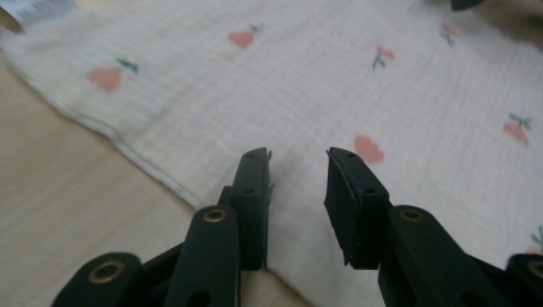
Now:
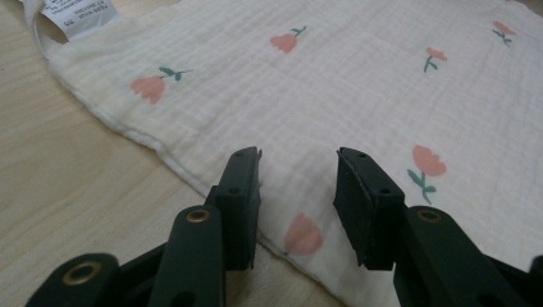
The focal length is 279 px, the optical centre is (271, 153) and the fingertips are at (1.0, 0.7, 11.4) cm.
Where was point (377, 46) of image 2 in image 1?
[330, 44]
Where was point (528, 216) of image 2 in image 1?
[452, 197]
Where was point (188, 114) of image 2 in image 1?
[143, 104]
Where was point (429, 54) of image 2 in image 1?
[379, 52]
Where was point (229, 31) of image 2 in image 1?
[188, 26]
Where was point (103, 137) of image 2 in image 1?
[57, 124]
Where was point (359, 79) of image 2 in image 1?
[310, 74]
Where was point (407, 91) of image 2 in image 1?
[355, 86]
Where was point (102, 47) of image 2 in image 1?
[59, 39]
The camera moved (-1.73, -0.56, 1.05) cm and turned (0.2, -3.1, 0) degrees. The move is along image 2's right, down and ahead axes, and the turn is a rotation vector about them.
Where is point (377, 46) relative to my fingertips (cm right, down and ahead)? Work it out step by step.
In image 1: (330, 44)
Lens distortion: small
Without the rotation = (330, 44) rotated by (-0.2, 3.1, 0) degrees = (346, 44)
Shift in x = 346 - 377 = -31 px
Pixels from centre = 346 - 271 = 75 px
Depth = (focal length * move right - pixels from centre * move ahead) / shift = (279 * (-1.73) - 75 * 1.05) / (-31) = (-482.67 - 78.75) / (-31) = -561.42 / (-31) = 18.1 cm
Right of the camera = (x - centre x) * depth / focal length = (377 - 271) * 18.1 / 279 = 6.9 cm
Down from the camera = (y - centre y) * depth / focal length = (46 - 153) * 18.1 / 279 = -6.9 cm
Offset = (right, down, depth) - fingertips = (6.9, -6.9, 18.1) - (1.0, 0.7, 11.4) = (5.9, -7.6, 6.7) cm
Between the fingers? no
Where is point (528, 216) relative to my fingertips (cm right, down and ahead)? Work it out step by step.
In image 1: (452, 197)
Lens distortion: small
Without the rotation = (452, 197) rotated by (-0.2, 3.1, 0) degrees = (474, 200)
Shift in x = 474 - 528 = -54 px
Pixels from centre = 474 - 271 = 203 px
Depth = (focal length * move right - pixels from centre * move ahead) / shift = (279 * (-1.73) - 203 * 1.05) / (-54) = (-482.67 - 213.15) / (-54) = -695.82 / (-54) = 12.9 cm
Right of the camera = (x - centre x) * depth / focal length = (528 - 271) * 12.9 / 279 = 11.9 cm
Down from the camera = (y - centre y) * depth / focal length = (216 - 153) * 12.9 / 279 = 2.9 cm
Offset = (right, down, depth) - fingertips = (11.9, 2.9, 12.9) - (1.0, 0.7, 11.4) = (10.9, 2.2, 1.5) cm
Between the fingers? no
